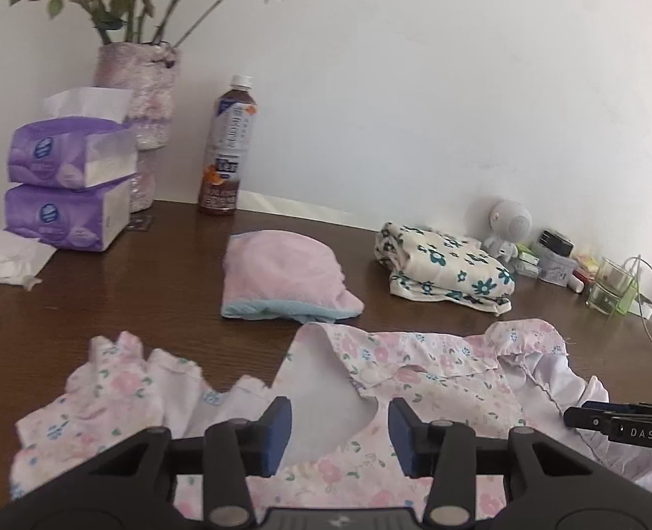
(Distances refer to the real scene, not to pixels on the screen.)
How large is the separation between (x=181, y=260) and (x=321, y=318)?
6.86 inches

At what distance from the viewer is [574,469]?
62mm

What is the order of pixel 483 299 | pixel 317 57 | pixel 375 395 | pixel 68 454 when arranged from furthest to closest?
pixel 317 57
pixel 483 299
pixel 375 395
pixel 68 454

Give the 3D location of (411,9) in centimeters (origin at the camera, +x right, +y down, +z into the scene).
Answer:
(13.4, -43.4, 51.0)

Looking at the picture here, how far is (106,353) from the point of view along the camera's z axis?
19.4 cm

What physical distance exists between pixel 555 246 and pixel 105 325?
0.809 m

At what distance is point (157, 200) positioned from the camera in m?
0.558

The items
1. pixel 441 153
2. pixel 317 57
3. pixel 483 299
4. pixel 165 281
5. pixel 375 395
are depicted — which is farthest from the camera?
pixel 441 153

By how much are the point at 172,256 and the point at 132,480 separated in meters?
0.364

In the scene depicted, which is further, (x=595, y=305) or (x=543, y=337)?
(x=595, y=305)

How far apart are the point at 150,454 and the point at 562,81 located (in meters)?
0.855

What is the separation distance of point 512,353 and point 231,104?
46.9 cm

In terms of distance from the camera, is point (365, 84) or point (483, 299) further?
point (365, 84)

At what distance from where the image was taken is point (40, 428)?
0.150 metres

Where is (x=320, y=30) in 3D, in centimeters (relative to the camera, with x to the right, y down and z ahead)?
(-1.2, -37.6, 51.0)

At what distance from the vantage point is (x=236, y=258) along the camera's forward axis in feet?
1.202

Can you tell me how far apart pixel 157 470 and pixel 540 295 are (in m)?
0.683

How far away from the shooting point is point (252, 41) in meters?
0.502

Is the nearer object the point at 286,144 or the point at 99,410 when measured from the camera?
the point at 99,410

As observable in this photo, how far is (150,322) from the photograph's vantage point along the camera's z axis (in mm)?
282

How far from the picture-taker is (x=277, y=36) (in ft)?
1.657

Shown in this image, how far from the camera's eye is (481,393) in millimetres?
278

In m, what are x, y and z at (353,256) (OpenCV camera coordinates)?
(0.037, -0.011, 0.518)
